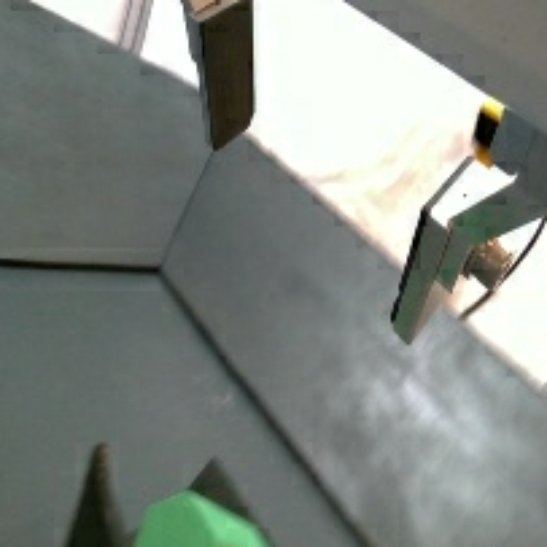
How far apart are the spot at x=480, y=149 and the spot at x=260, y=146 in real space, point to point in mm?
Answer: 297
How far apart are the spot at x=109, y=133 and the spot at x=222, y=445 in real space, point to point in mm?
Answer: 305
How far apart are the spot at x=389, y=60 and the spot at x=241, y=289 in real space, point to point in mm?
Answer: 310
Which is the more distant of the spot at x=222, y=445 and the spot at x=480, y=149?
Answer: spot at x=480, y=149
